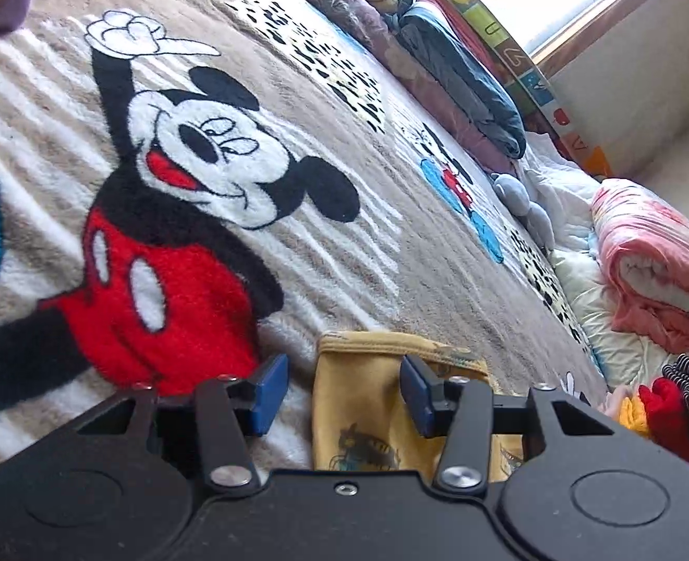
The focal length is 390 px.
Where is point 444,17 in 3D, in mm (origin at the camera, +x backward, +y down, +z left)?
(-1020, -848, -323)

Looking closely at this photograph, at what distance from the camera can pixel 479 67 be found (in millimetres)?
1013

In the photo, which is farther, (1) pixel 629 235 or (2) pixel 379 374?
(1) pixel 629 235

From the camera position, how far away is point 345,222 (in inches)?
10.18

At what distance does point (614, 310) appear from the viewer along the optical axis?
0.80 meters

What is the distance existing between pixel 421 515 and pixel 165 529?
0.133 ft

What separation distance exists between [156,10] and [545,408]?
385mm

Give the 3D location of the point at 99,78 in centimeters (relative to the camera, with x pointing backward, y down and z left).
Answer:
(-16.3, -11.2, 13.7)

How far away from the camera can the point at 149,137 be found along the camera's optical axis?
17.0cm

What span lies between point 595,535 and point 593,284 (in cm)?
102.8

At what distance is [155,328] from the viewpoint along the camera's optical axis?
122mm

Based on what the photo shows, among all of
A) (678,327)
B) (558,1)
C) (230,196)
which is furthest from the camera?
(558,1)

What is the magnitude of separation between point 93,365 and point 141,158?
105 millimetres

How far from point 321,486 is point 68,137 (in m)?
0.17

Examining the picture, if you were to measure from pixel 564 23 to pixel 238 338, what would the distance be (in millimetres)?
1897

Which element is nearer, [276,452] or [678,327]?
[276,452]

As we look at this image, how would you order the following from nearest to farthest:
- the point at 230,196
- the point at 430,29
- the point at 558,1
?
1. the point at 230,196
2. the point at 430,29
3. the point at 558,1

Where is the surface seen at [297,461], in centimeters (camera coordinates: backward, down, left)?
(-13.0, 6.6, 1.7)

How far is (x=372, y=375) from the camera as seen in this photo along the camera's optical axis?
0.527ft

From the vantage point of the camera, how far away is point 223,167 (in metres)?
0.20

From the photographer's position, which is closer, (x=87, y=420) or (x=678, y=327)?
(x=87, y=420)

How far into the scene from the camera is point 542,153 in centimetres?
134.4

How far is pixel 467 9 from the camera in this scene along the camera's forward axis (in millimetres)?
1172
